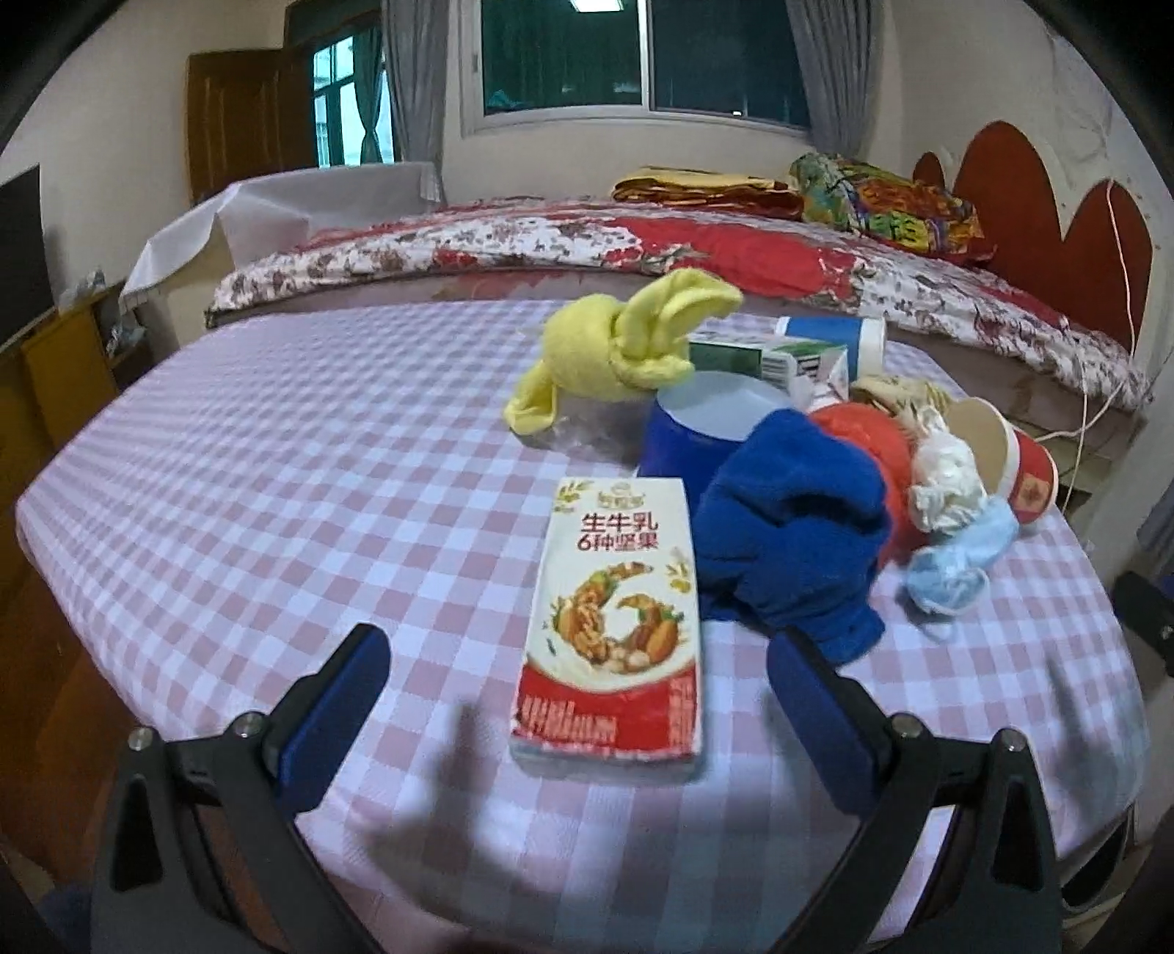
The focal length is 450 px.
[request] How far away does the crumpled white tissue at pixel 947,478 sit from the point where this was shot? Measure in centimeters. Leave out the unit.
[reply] 14.9
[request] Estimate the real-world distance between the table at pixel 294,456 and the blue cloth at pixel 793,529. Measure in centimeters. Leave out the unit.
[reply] 30.4
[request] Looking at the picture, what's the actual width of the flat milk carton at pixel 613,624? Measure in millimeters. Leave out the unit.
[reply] 51
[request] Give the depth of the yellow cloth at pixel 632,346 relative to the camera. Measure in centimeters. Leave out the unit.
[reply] 19.0
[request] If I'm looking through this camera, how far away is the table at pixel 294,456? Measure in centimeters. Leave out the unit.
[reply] 27.2
